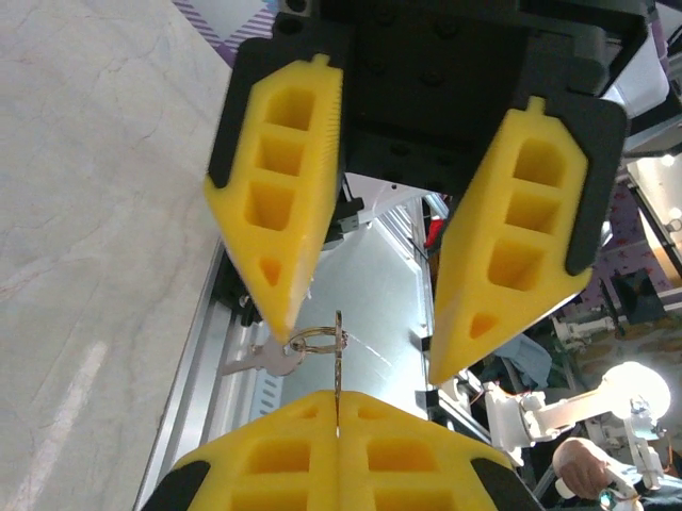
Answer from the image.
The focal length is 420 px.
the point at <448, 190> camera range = 0.150 meters
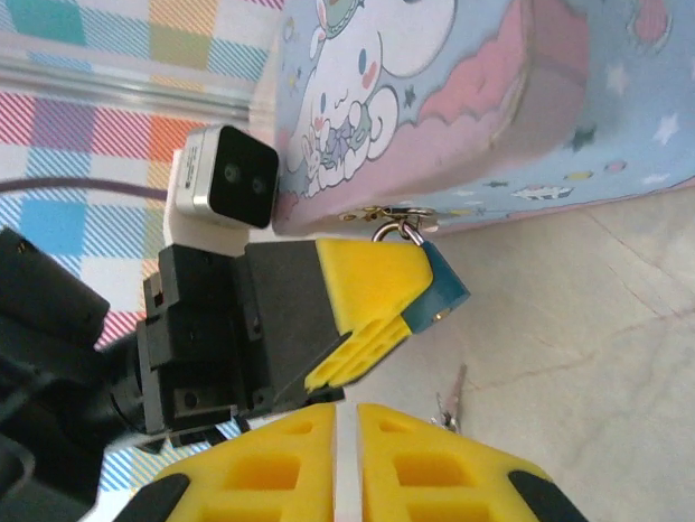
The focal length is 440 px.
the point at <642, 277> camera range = 0.132 meters
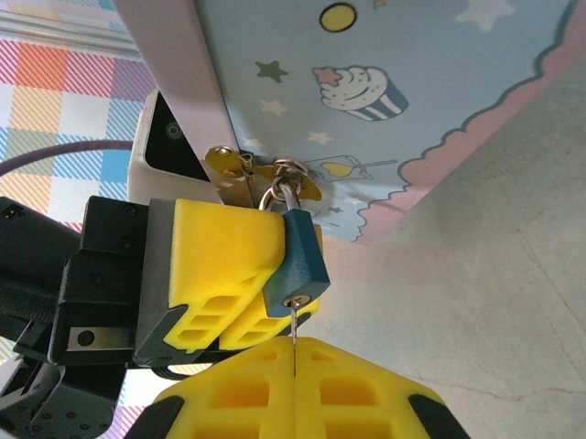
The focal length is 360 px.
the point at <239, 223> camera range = 0.107 meters
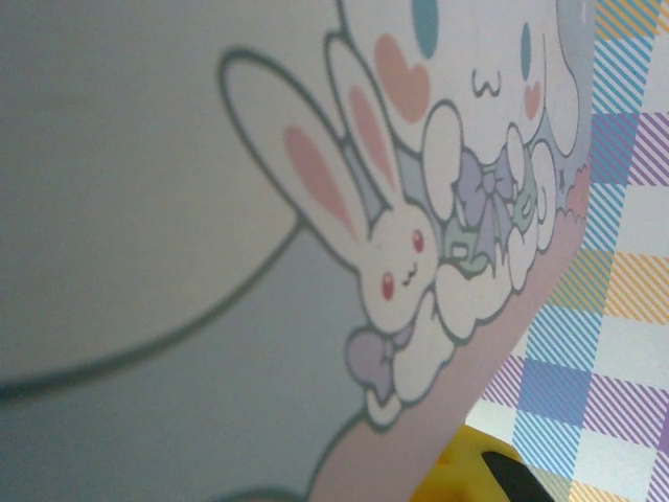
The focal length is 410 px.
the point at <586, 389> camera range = 0.583 meters
